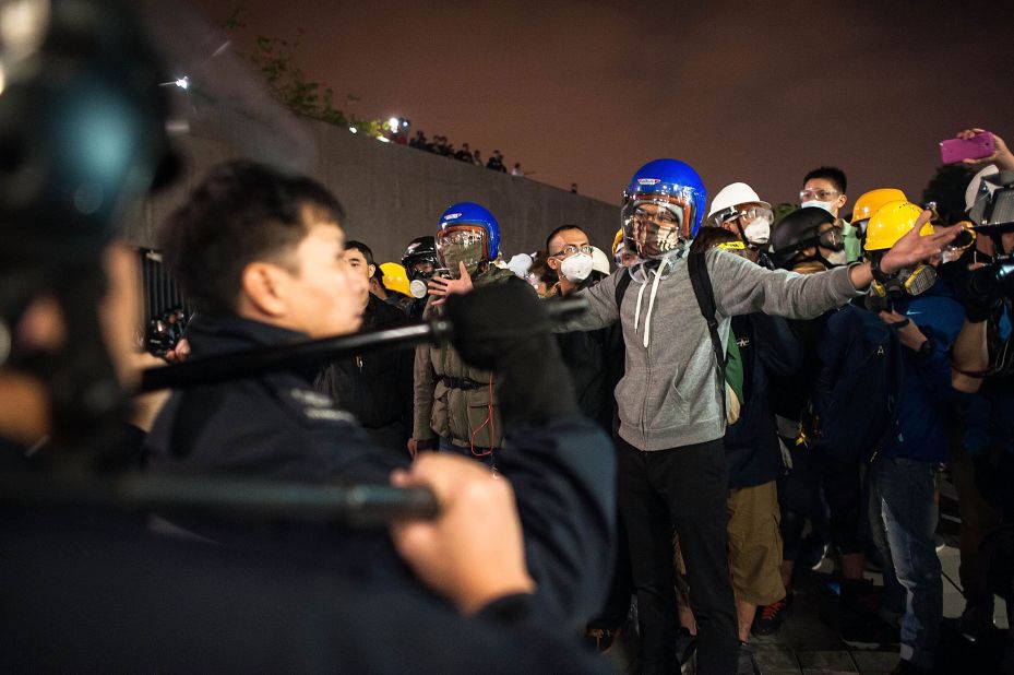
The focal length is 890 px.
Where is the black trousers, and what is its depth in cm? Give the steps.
Position in the image: (702, 548)
Opposite edges: (667, 450), (700, 673)
Size in the image = √((700 - 667)² + (673 - 450)²) = 225 px
Actual size ≈ 72.0 cm
Depth = focal length · actual size / size in the image = 890 · 72.0 / 225 = 284.8 cm
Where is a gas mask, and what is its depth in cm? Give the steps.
Position in the image: (906, 282)
Opposite edges: (870, 293), (935, 274)
Size in the image = √((935 - 870)² + (293 - 274)²) = 68 px
Actual size ≈ 24.4 cm
Depth = focal length · actual size / size in the image = 890 · 24.4 / 68 = 319.4 cm
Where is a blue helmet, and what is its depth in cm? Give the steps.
Position in the image: (670, 190)
Opposite edges: (637, 170), (703, 210)
Size in the image = √((703 - 637)² + (210 - 170)²) = 77 px
Actual size ≈ 26.5 cm
Depth = focal length · actual size / size in the image = 890 · 26.5 / 77 = 306.3 cm
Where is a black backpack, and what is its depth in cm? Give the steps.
Position in the image: (705, 310)
Opposite edges: (627, 269), (740, 398)
Size in the image = √((740 - 627)² + (398 - 269)²) = 171 px
Actual size ≈ 55.5 cm
Depth = focal length · actual size / size in the image = 890 · 55.5 / 171 = 288.9 cm
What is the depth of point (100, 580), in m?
1.133
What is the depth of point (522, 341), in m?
1.454
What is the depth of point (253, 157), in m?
1.486
